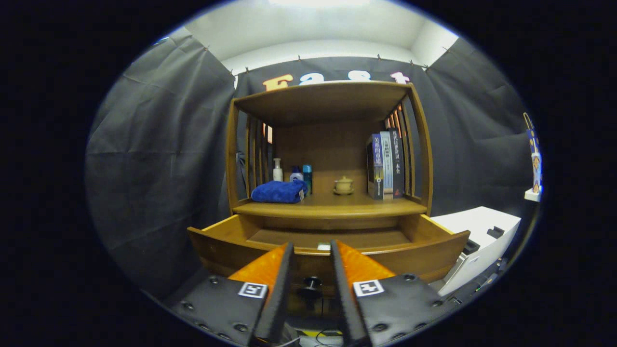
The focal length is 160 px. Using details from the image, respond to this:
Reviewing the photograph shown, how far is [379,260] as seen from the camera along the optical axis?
0.151m

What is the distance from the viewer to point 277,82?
1.305 m

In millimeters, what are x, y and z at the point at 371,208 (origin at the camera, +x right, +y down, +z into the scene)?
(159, 88, 398)

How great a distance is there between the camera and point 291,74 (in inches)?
50.00

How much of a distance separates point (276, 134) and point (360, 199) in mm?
565

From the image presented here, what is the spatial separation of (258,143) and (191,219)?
71.9cm

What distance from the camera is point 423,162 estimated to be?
333 millimetres

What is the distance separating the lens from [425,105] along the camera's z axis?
3.206 ft

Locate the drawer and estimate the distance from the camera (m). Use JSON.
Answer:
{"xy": [326, 237], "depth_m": 0.471}

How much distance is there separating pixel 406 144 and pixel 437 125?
983 mm

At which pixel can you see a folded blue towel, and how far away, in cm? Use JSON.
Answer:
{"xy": [278, 191], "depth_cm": 52.3}

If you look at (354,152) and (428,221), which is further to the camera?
(354,152)

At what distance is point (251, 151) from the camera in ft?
1.928

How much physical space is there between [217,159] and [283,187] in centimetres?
84.5

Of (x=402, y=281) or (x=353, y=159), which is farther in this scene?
(x=353, y=159)

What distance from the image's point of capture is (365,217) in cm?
35.9

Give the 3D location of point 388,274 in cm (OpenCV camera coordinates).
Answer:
(4.8, 6.9, 7.4)

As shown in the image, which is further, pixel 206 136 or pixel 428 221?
pixel 206 136

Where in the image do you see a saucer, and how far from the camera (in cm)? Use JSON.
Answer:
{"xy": [344, 193], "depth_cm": 63.2}

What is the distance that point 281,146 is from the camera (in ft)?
2.584

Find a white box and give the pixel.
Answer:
[482, 241]
